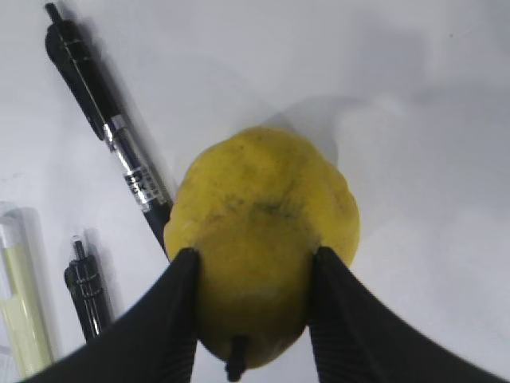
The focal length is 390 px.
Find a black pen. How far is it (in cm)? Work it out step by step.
Location: (68, 51)
Edges: (95, 132), (123, 116)
Size in the image = sqrt((123 - 95)**2 + (132 - 116)**2) = 32 px
True size ~ 1.3 cm
Distance from the camera = focal length * true size / size in the image = 390 * 1.3 / 32 = 15.8 cm
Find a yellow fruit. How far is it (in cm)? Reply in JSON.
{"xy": [260, 199], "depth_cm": 11.4}
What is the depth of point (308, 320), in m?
0.110
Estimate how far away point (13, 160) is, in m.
0.183
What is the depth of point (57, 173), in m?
0.182
